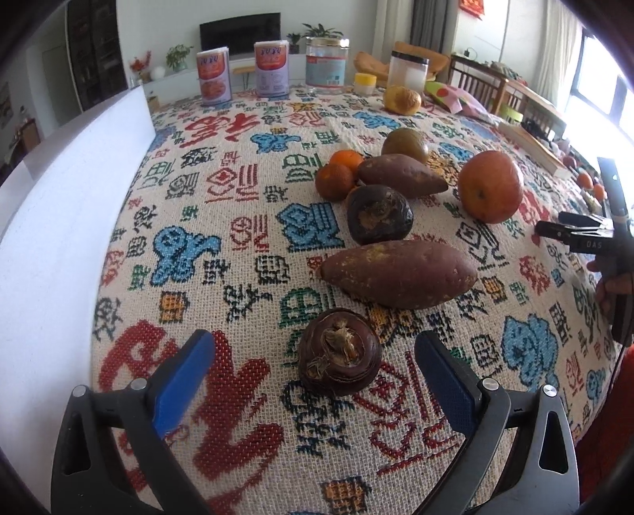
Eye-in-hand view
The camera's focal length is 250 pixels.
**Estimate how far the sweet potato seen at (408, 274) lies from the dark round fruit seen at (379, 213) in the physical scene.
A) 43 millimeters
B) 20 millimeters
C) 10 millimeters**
A)

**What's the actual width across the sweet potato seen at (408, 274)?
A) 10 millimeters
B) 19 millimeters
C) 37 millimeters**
C)

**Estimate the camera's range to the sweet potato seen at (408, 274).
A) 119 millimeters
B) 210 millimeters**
A)

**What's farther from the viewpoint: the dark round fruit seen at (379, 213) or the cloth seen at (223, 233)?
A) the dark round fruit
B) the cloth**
B)

